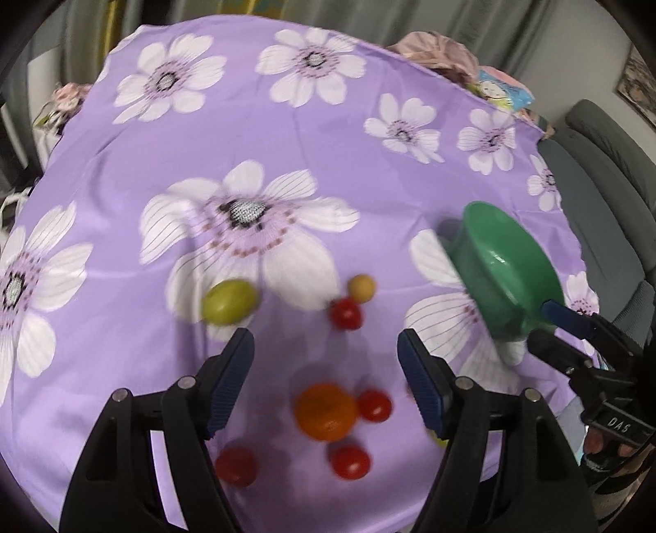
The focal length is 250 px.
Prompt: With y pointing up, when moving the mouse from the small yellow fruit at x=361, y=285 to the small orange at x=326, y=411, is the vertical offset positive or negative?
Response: negative

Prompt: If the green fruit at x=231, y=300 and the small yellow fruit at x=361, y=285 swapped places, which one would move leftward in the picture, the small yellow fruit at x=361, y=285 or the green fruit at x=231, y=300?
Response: the small yellow fruit

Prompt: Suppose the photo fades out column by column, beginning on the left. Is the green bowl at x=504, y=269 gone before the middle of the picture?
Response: no

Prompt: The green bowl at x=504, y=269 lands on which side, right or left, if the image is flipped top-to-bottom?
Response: right

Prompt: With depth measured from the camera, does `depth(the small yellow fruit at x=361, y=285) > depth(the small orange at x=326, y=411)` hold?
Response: yes

